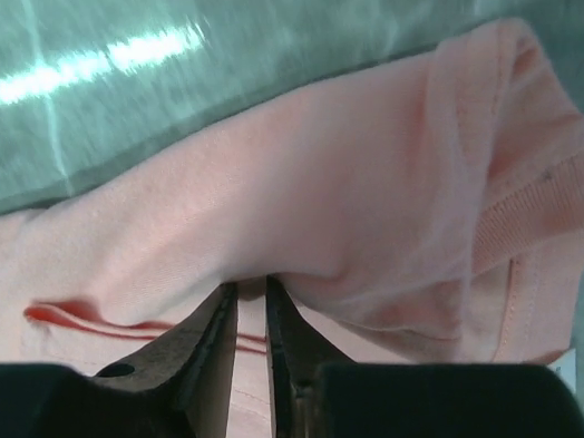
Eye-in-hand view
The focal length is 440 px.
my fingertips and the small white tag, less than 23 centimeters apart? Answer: yep
